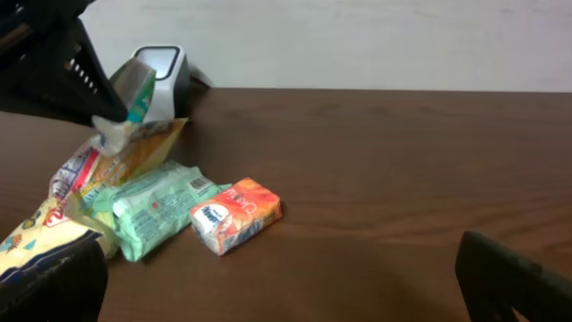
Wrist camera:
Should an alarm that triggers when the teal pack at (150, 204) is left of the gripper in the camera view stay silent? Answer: no
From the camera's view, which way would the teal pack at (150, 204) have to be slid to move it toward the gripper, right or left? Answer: right
